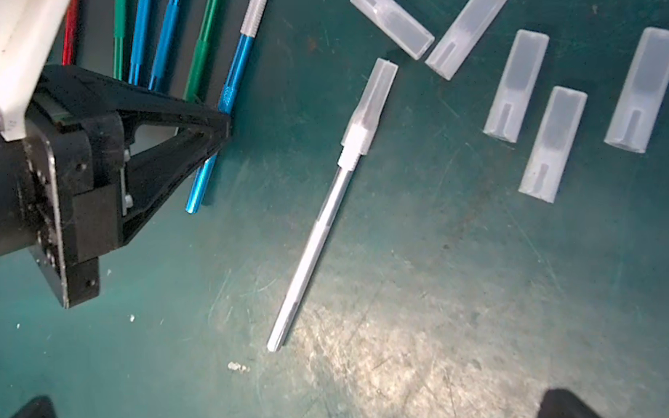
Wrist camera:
Operator: Is the point at column 86, row 153 farther from the camera than the point at column 14, row 368? Answer in JSON.
Robot: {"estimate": false}
Operator: From the camera's point of view, which is nearer: the point at column 261, row 380 or the point at column 389, row 14? Answer in JSON.
Robot: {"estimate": "point at column 389, row 14"}
Operator: What's the straight distance from the point at column 261, row 380 over to the point at column 14, row 368? Report lengths in millimeters. Answer in JSON.
Robot: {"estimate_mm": 213}
Operator: please estimate depth for the point at column 276, row 369
Report lengths in millimeters. Answer in JSON.
Robot: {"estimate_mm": 257}
Operator: What is the depth value of the point at column 107, row 286? Report lengths in millimeters. Answer in JSON.
Robot: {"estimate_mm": 304}
Operator: Determine whether the point at column 148, row 298 is located at a distance greater than 100 mm from the camera. Answer in JSON.
Robot: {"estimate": true}
